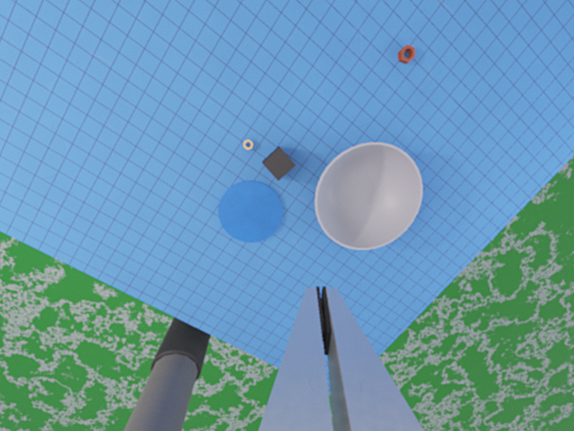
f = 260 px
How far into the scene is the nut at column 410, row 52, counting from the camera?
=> 0.36 meters
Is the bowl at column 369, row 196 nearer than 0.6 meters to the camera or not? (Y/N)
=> Y
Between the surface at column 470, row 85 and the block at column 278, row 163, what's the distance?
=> 0.31 meters
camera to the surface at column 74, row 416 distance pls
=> 1.47 meters
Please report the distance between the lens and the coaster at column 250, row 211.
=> 0.41 meters
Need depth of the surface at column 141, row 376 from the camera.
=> 1.43 meters
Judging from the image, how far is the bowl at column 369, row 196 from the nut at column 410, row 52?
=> 0.21 meters
